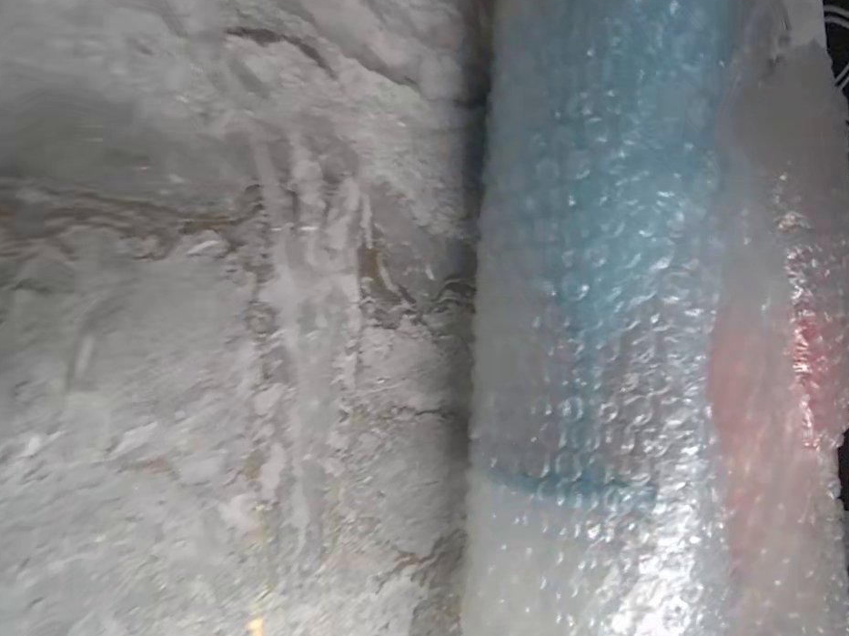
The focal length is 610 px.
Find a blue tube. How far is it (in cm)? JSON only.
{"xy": [607, 261], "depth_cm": 20.7}
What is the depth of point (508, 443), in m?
0.222
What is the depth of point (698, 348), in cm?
21.5
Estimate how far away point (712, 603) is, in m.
0.218
